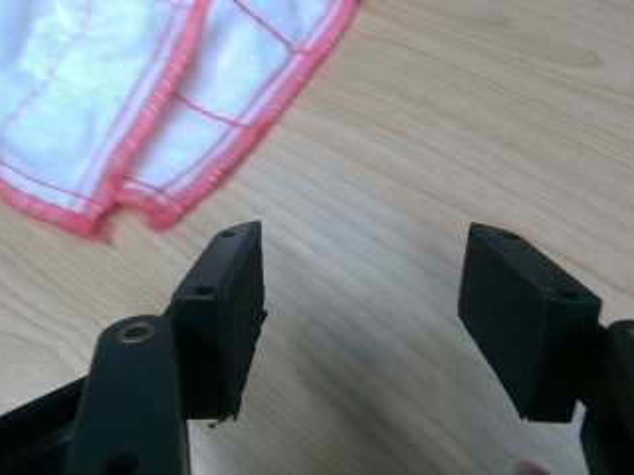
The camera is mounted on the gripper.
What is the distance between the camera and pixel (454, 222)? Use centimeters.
14.0
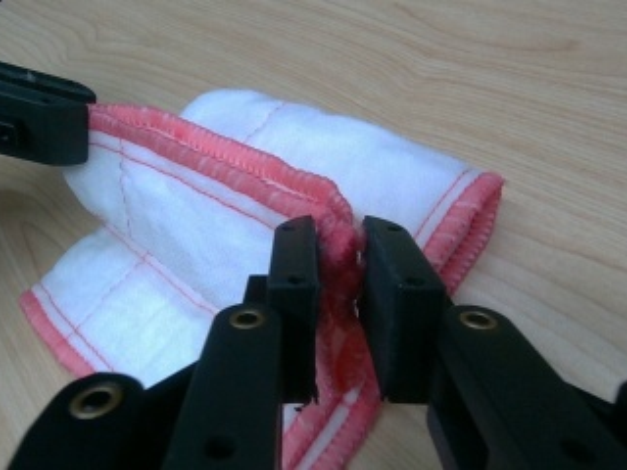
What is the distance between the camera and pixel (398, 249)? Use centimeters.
8.6
